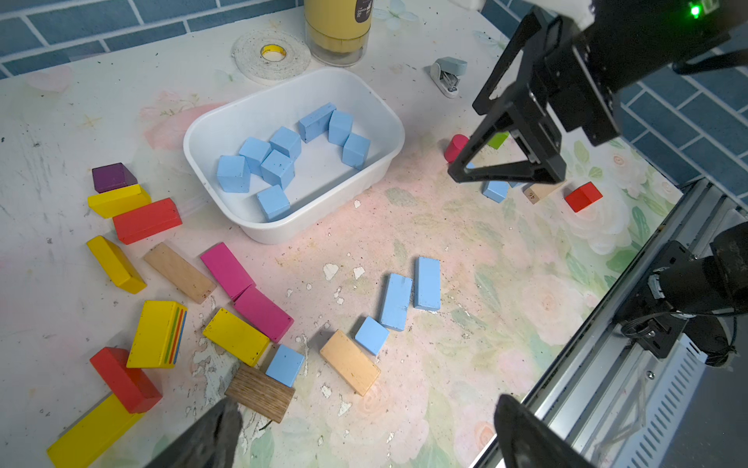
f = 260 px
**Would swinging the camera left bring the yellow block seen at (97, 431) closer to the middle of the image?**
yes

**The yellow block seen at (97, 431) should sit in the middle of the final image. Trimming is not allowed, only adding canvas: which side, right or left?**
left

